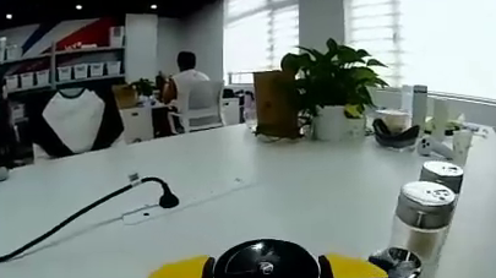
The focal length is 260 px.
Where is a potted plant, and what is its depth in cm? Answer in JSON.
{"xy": [332, 80], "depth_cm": 85.1}
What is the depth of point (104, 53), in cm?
380.1
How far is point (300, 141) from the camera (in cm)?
91.0
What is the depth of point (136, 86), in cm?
276.6
